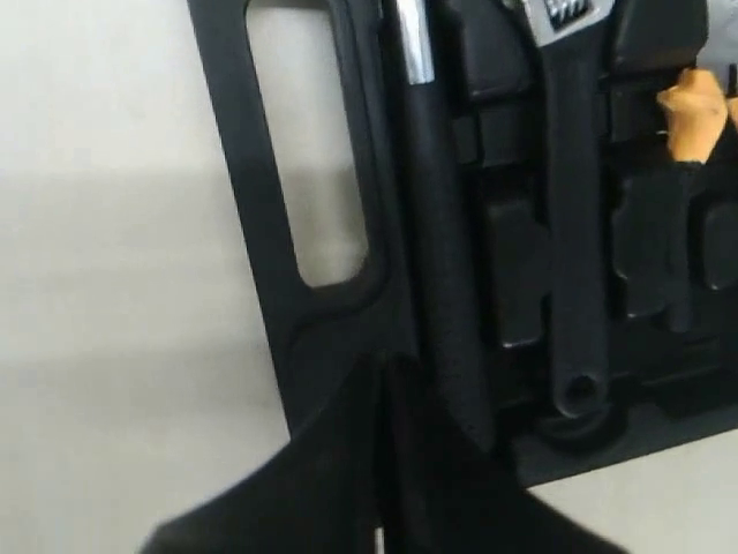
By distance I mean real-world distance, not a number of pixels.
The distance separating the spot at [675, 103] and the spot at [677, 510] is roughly 19.7 centimeters.
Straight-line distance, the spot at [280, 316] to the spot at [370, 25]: 9.0 centimeters.
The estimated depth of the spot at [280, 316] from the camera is 17.7 centimeters.
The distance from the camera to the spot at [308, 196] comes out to 19.6 centimeters.
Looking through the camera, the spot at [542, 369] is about 20.5 centimeters away.
